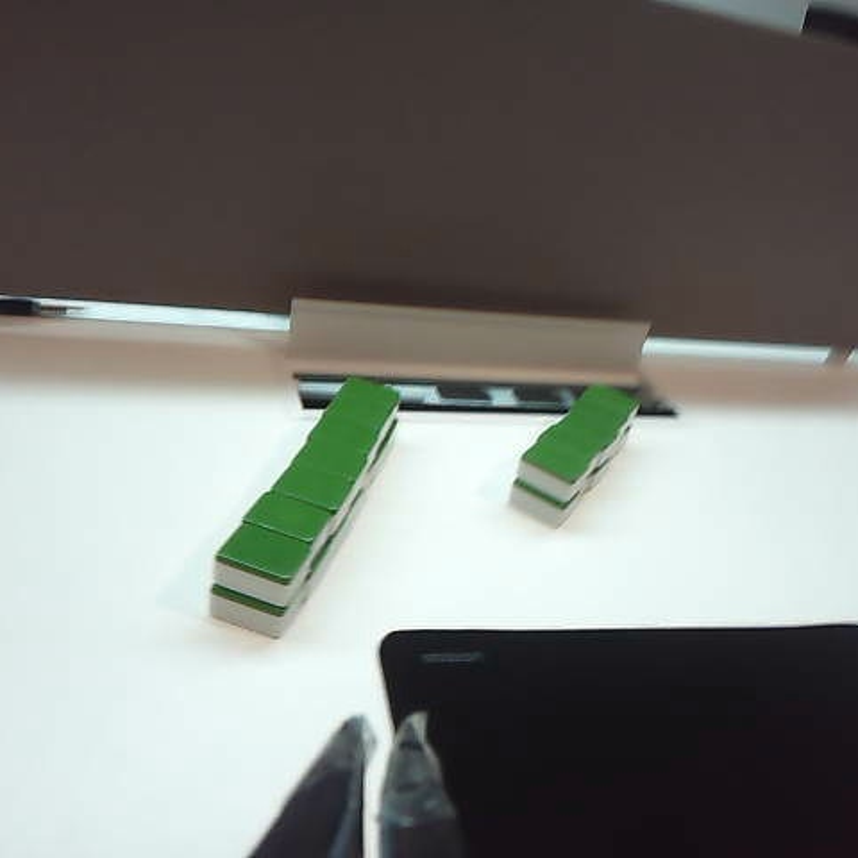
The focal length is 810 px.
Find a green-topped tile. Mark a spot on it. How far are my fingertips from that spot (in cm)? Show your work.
Where the fingertips would meet: at (377, 756), depth ≈ 9.5 cm
Green-topped tile: at (281, 513), depth ≈ 47.4 cm
Ahead = object depth - fingertip depth = 47.4 - 9.5 = 37.9 cm
Right of the fingertips ≈ -9.3 cm
Down from the fingertips ≈ 1.0 cm
Distance = sqrt(ahead^2 + right^2 + down^2) = sqrt(37.9^2 + (-9.3)^2 + 1.0^2) = 39.0 cm
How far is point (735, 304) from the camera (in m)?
0.89
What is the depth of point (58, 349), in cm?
66.0
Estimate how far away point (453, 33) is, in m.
0.63
